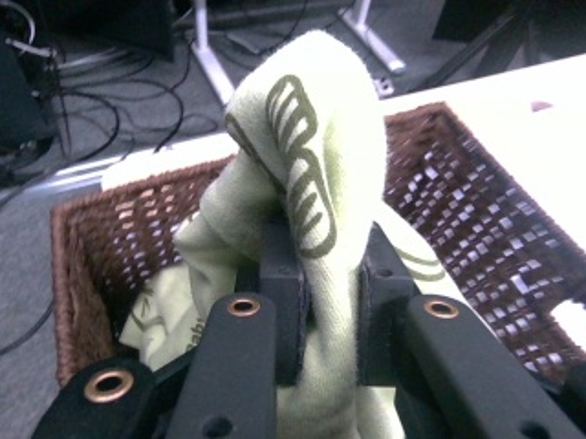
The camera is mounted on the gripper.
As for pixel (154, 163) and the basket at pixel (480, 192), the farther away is pixel (154, 163).
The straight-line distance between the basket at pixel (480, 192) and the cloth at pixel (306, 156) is 23.1 cm.
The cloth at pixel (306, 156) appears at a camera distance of 7.8 cm.
